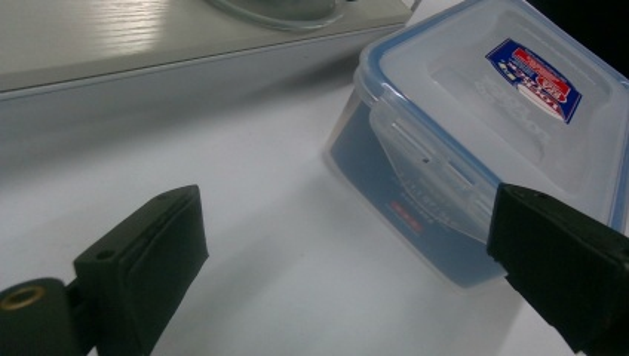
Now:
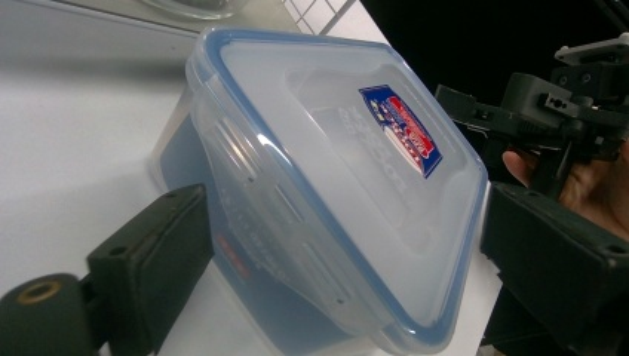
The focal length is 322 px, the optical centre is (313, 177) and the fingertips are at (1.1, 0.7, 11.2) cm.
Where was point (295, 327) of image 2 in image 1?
[467, 262]
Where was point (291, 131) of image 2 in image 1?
[446, 116]
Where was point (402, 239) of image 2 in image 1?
[556, 185]
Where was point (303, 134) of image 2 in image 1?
[455, 116]
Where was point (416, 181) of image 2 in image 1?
[559, 129]
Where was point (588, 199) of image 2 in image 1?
out of view
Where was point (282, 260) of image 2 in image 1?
[455, 214]
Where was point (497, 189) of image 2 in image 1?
out of view
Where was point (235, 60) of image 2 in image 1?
[390, 68]
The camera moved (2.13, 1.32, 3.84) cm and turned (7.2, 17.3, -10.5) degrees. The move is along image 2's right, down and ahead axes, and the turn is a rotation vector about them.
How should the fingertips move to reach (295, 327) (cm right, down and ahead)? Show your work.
In image 1: (467, 262)
Lens distortion: small
With the camera's turn undone = (467, 262) rotated by (-7.2, -17.3, 10.5) degrees = (344, 315)
Shift in x = 344 - 295 = 49 px
Pixels from centre = 344 - 313 = 31 px
Depth = (focal length * move right - pixels from centre * move ahead) / shift = (322 * 2.13 - 31 * 3.84) / 49 = (685.86 - 119.04) / 49 = 566.82 / 49 = 11.6 cm
Right of the camera = (x - centre x) * depth / focal length = (295 - 313) * 11.6 / 322 = -0.6 cm
Down from the camera = (y - centre y) * depth / focal length = (327 - 177) * 11.6 / 322 = 5.4 cm
From the fingertips = (right, down, depth) - fingertips = (-0.6, 5.4, 11.6) - (1.1, 0.7, 11.2) = (-1.7, 4.7, 0.4) cm
Between the fingers? no
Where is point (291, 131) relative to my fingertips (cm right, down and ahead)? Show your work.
In image 1: (446, 116)
Lens distortion: small
With the camera's turn undone = (446, 116) rotated by (-7.2, -17.3, 10.5) degrees = (346, 175)
Shift in x = 346 - 291 = 55 px
Pixels from centre = 346 - 313 = 33 px
Depth = (focal length * move right - pixels from centre * move ahead) / shift = (322 * 2.13 - 33 * 3.84) / 55 = (685.86 - 126.72) / 55 = 559.14 / 55 = 10.2 cm
Right of the camera = (x - centre x) * depth / focal length = (291 - 313) * 10.2 / 322 = -0.7 cm
Down from the camera = (y - centre y) * depth / focal length = (131 - 177) * 10.2 / 322 = -1.5 cm
From the fingertips = (right, down, depth) - fingertips = (-0.7, -1.5, 10.2) - (1.1, 0.7, 11.2) = (-1.8, -2.2, -1.0) cm
Between the fingers? no
